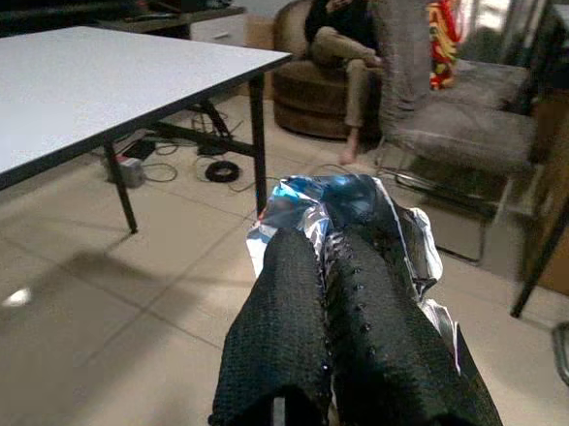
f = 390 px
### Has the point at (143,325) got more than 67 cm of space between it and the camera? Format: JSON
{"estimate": true}

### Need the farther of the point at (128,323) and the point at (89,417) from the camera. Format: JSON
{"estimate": "point at (128,323)"}

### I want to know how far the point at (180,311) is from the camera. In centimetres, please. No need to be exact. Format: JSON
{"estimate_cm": 116}

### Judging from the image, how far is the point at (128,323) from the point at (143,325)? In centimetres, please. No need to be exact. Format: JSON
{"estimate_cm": 5}

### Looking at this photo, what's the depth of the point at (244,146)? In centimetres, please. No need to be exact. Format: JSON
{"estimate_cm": 98}

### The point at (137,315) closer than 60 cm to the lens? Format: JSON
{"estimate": false}

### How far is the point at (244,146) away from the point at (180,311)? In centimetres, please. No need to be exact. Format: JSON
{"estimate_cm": 53}

